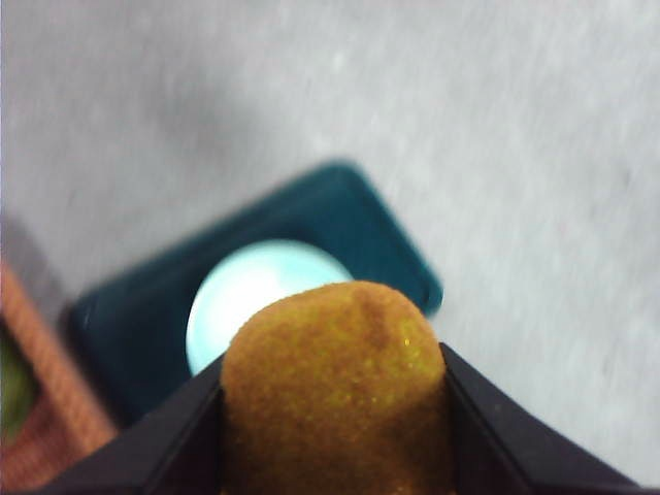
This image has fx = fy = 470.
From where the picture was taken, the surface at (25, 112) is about 0.387 m away.
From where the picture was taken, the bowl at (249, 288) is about 0.351 m away.
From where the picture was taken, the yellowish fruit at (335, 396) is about 0.086 m away.
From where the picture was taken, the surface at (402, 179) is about 0.427 m away.
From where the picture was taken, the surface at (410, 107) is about 0.447 m away.
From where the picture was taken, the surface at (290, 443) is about 0.085 m away.
